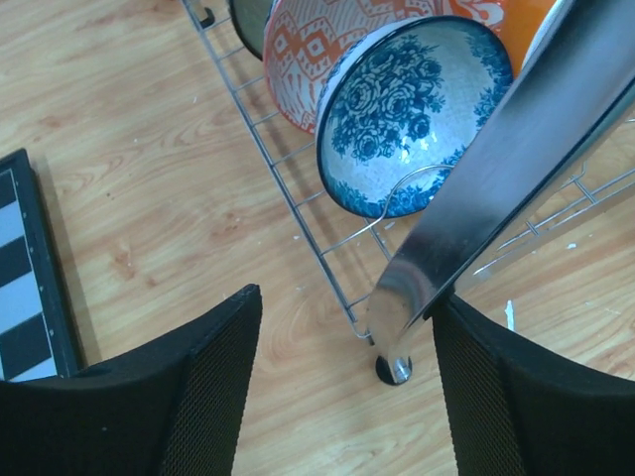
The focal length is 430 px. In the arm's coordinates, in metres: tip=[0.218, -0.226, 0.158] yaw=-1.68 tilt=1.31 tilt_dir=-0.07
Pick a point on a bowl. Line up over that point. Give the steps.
Bowl: at (419, 81)
Spot straight below the gripper: (377, 364)
Error right in the image ≈ 0.033 m
Error up in the image ≈ 0.154 m
Image right, in the arm's axes = (cos(yaw), sin(yaw)) = (cos(-1.68), sin(-1.68)) = (-0.109, -0.994)
Image up, in the arm's axes = (-sin(yaw), cos(yaw)) = (0.994, -0.109)
Move = error right × image right + error up × image up = 0.033 × (-0.109, -0.994) + 0.154 × (0.994, -0.109) = (0.149, -0.050) m
Target = tip + move = (0.218, -0.226) + (0.149, -0.050) = (0.367, -0.276) m
Length of the move = √(0.149² + (-0.050)²) = 0.157 m
Already lined up (within 0.02 m)? 0.157 ≥ 0.02, so no
